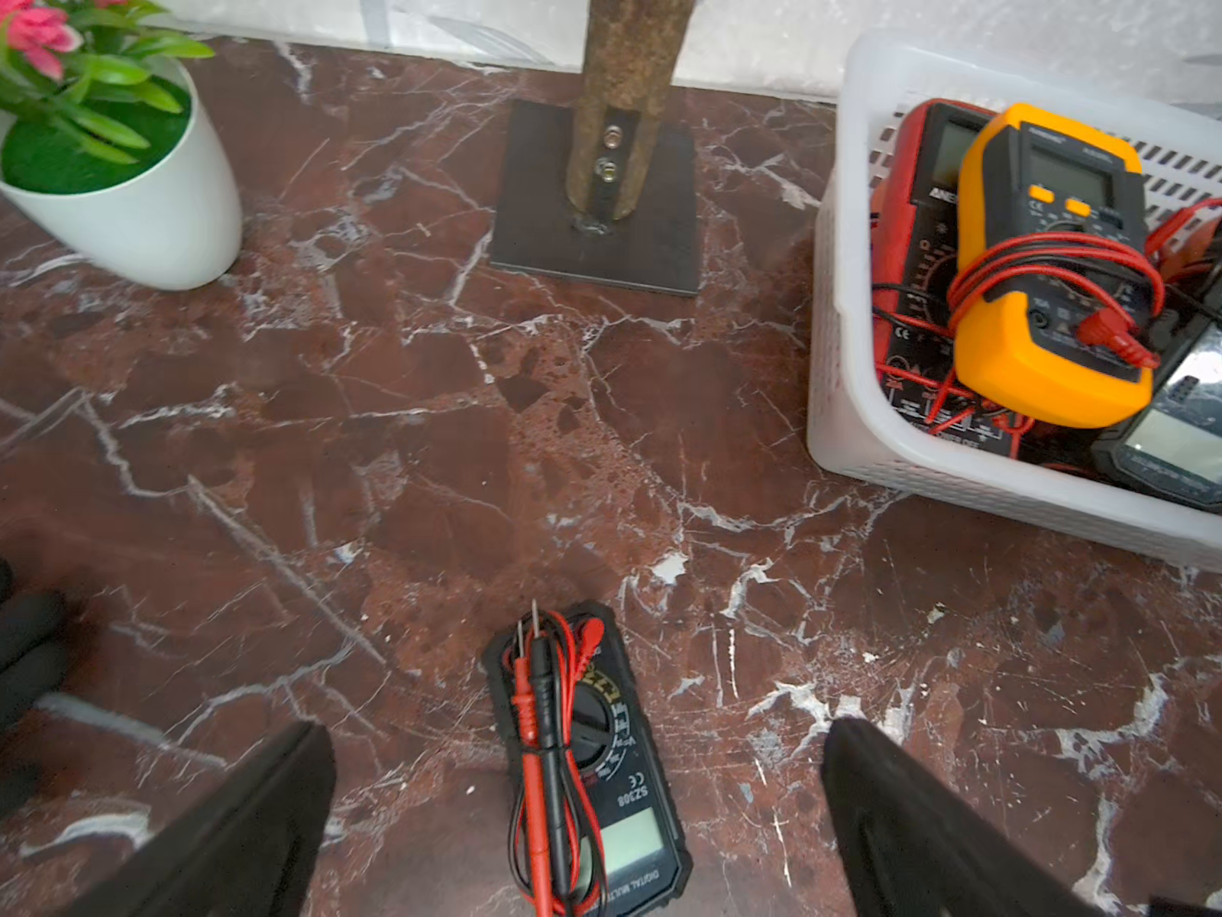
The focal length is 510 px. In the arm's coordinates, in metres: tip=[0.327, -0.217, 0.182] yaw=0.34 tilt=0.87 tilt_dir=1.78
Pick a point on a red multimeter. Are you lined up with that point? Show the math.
Red multimeter: pixel (913, 234)
Going straight down, the gripper lands at: (529, 711)
Offset right in the picture: about 0.188 m
Offset up in the picture: about 0.211 m
Picture right, in the arm's axes = (cos(yaw), sin(yaw)) = (cos(0.34), sin(0.34)) = (0.943, 0.333)
Picture up, in the arm's axes = (-sin(yaw), cos(yaw)) = (-0.333, 0.943)
Move = offset right * picture right + offset up * picture up = 0.188 * (0.943, 0.333) + 0.211 * (-0.333, 0.943) = (0.107, 0.262) m
New position = tip + move = (0.327, -0.217) + (0.107, 0.262) = (0.434, 0.045) m
Length of the move = sqrt(0.107^2 + 0.262^2) = 0.283 m
Lined up (within 0.02 m)? 0.283 >= 0.02, so no
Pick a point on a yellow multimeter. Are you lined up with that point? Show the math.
Yellow multimeter: pixel (1050, 176)
Going straight down, the gripper lands at: (529, 711)
Offset right in the picture: about 0.225 m
Offset up in the picture: about 0.211 m
Picture right, in the arm's axes = (cos(yaw), sin(yaw)) = (cos(0.34), sin(0.34)) = (0.943, 0.333)
Picture up, in the arm's axes = (-sin(yaw), cos(yaw)) = (-0.333, 0.943)
Move = offset right * picture right + offset up * picture up = 0.225 * (0.943, 0.333) + 0.211 * (-0.333, 0.943) = (0.142, 0.274) m
New position = tip + move = (0.327, -0.217) + (0.142, 0.274) = (0.469, 0.057) m
Length of the move = sqrt(0.142^2 + 0.274^2) = 0.309 m
Lined up (within 0.02 m)? 0.309 >= 0.02, so no
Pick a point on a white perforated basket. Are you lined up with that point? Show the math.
White perforated basket: pixel (908, 62)
Going straight down, the gripper lands at: (529, 711)
Offset right in the picture: about 0.212 m
Offset up in the picture: about 0.332 m
Picture right, in the arm's axes = (cos(yaw), sin(yaw)) = (cos(0.34), sin(0.34)) = (0.943, 0.333)
Picture up, in the arm's axes = (-sin(yaw), cos(yaw)) = (-0.333, 0.943)
Move = offset right * picture right + offset up * picture up = 0.212 * (0.943, 0.333) + 0.332 * (-0.333, 0.943) = (0.089, 0.384) m
New position = tip + move = (0.327, -0.217) + (0.089, 0.384) = (0.416, 0.167) m
Length of the move = sqrt(0.089^2 + 0.384^2) = 0.394 m
Lined up (within 0.02 m)? 0.394 >= 0.02, so no
